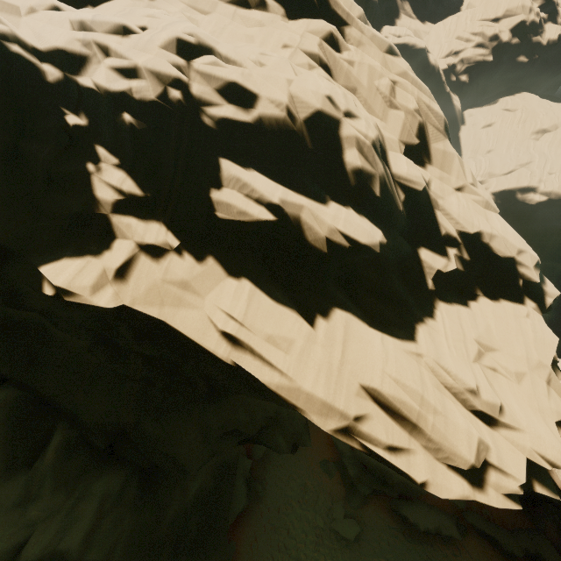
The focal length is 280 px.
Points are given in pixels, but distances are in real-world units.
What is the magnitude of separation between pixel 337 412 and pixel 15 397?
11.0 metres

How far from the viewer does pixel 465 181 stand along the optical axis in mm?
12977

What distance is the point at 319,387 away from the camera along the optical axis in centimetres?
778

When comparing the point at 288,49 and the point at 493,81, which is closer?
the point at 288,49

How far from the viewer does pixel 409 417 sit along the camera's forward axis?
8055mm

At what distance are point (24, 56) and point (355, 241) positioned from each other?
1079 centimetres

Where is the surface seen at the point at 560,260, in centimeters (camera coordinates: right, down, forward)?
(5089, -358, 5097)

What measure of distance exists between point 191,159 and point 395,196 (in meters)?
7.11

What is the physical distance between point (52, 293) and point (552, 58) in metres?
84.0

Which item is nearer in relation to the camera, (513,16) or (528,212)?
(528,212)

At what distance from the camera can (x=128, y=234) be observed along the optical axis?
8477 millimetres

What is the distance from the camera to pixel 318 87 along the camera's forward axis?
29.9ft

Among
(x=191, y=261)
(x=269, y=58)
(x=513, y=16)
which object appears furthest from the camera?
(x=513, y=16)

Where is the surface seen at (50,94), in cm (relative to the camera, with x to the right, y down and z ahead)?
(-697, -564, 849)

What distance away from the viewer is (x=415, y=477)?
7664 millimetres

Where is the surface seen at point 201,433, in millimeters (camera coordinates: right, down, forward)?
(-3034, 5849, 10727)

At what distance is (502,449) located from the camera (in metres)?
8.71

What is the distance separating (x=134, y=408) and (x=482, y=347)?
13391mm

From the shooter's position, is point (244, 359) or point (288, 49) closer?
point (244, 359)

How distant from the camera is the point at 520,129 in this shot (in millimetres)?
47906

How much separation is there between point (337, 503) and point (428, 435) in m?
15.8

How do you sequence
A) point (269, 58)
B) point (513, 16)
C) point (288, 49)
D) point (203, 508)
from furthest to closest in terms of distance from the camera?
point (513, 16), point (203, 508), point (288, 49), point (269, 58)

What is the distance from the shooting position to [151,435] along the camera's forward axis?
10.4 meters
